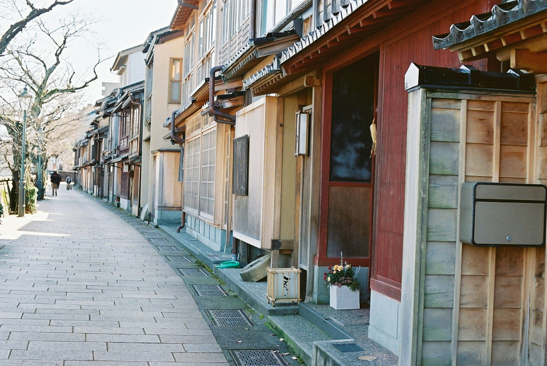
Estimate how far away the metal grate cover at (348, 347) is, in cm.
598.4
